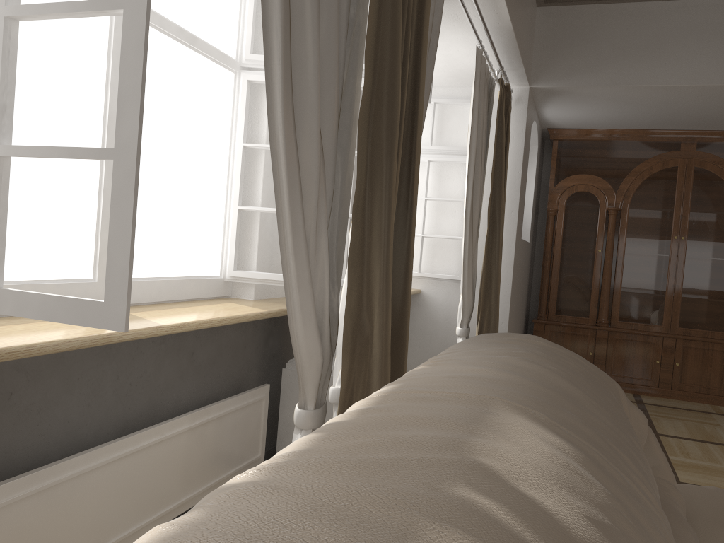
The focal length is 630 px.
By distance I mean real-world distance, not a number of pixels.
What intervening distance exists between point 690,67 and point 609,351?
2.51m

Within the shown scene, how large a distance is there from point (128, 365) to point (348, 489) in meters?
1.76

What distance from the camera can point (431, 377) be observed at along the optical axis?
0.90 meters

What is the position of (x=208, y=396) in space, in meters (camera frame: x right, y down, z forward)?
(-0.61, 0.50, 2.49)

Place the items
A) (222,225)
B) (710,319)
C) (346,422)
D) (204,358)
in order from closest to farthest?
(346,422) < (204,358) < (222,225) < (710,319)

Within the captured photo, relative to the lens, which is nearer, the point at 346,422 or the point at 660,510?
the point at 346,422

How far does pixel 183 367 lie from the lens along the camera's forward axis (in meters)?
2.32

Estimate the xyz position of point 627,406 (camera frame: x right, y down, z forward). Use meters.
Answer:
(0.57, 0.29, 1.35)

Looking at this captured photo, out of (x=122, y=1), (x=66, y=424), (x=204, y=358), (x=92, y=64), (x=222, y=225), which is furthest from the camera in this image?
(x=222, y=225)

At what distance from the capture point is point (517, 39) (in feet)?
11.6

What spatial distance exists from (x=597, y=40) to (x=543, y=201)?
2.23 meters

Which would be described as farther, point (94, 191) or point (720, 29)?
point (720, 29)

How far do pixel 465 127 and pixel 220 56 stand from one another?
2.41m

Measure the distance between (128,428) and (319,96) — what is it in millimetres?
1265

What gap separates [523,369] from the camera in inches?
39.7

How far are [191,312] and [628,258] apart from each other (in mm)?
4499

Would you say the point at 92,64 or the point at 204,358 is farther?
the point at 204,358

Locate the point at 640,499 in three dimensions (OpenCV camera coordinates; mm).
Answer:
(303, 249, 684)

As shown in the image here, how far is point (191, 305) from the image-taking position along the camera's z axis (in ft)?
7.79

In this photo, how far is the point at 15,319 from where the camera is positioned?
65.9 inches

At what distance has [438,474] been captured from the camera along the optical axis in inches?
19.1

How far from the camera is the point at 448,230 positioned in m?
4.61

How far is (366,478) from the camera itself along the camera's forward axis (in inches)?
18.3
